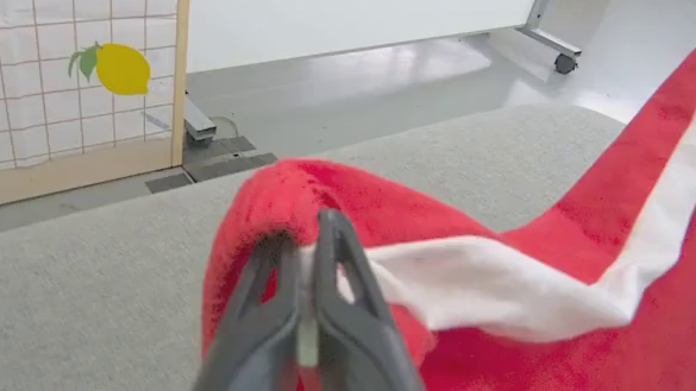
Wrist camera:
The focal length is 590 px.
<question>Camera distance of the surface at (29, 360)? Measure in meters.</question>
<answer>Estimated at 0.258m.</answer>
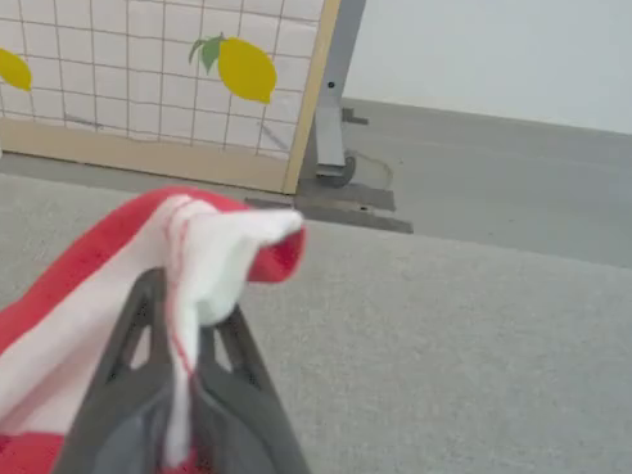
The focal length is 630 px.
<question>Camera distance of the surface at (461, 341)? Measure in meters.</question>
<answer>Estimated at 0.358m.</answer>
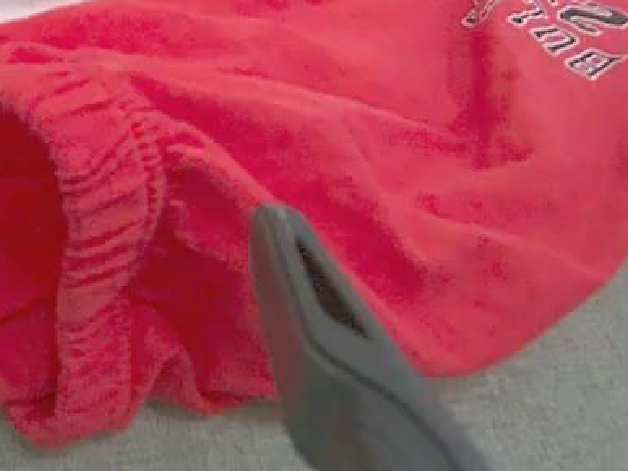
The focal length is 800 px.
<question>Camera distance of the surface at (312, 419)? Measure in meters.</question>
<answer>Estimated at 0.089m.</answer>
